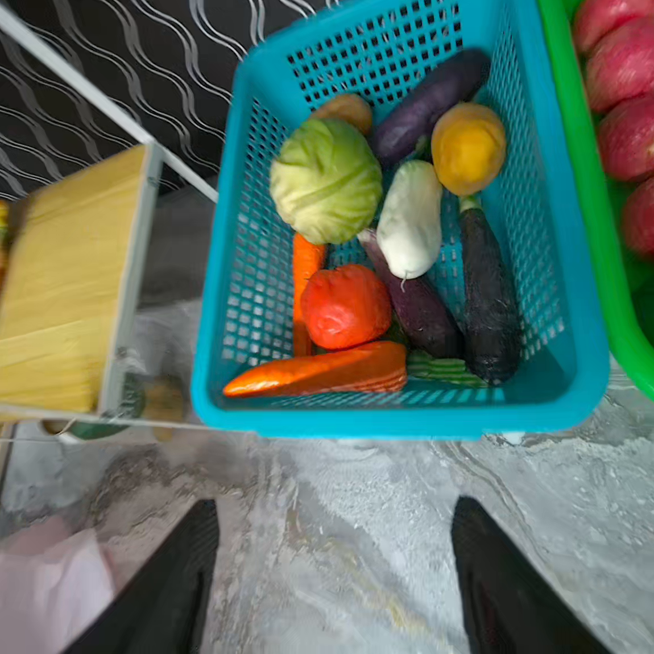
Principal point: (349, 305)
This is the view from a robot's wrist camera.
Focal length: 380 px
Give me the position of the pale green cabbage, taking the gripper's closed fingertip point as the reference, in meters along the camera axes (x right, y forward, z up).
-0.005, 0.207, 0.141
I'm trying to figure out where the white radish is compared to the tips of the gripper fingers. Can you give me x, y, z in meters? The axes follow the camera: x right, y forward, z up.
0.057, 0.192, 0.109
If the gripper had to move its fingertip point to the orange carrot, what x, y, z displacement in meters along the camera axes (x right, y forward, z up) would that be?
-0.009, 0.190, 0.003
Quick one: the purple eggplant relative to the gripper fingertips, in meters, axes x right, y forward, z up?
0.087, 0.249, 0.219
